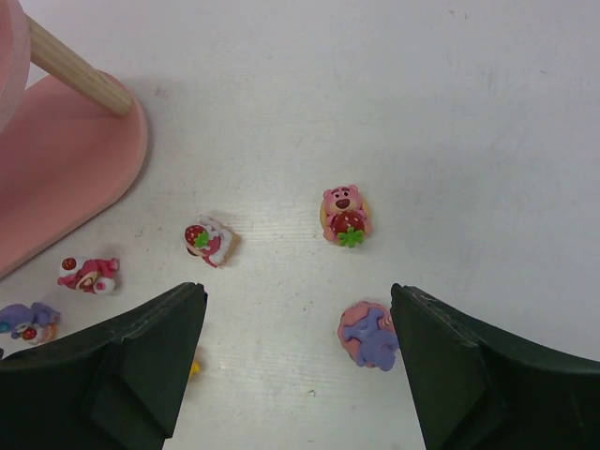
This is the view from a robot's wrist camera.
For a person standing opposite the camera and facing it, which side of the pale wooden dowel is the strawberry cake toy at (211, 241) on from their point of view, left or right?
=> left
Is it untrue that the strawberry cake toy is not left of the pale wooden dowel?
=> no
